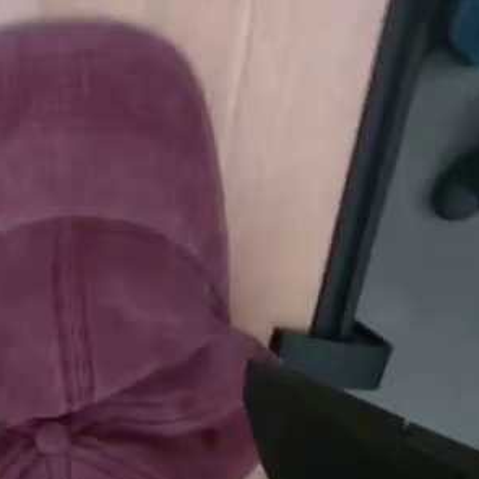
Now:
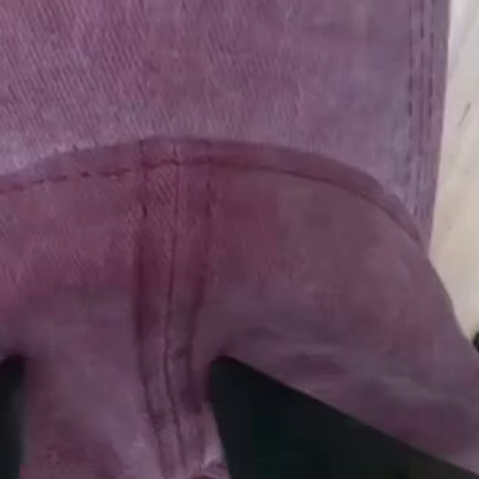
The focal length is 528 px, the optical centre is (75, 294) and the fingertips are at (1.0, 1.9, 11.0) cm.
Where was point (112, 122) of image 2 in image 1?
[43, 209]
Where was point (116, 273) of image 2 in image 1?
[43, 284]
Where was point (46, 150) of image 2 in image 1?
[12, 223]
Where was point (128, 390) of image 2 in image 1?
[52, 350]
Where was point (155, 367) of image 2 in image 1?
[66, 337]
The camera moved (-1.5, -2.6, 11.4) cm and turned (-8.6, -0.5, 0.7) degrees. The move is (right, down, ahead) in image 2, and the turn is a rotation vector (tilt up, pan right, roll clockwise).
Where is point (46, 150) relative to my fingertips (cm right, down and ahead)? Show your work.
Match in image 1: (12, 223)
Lens distortion: too large to triangulate
Estimated depth ≈ 12.7 cm
Right of the camera = (x - centre x) × depth / focal length = (46 - 75) × 12.7 / 528 = -0.7 cm
Down from the camera = (y - centre y) × depth / focal length = (150 - 294) × 12.7 / 528 = -3.5 cm
Offset = (right, down, depth) - fingertips = (-0.7, -3.5, 12.7) - (1.0, 1.9, 11.0) = (-1.7, -5.4, 1.7) cm
Between the fingers? no
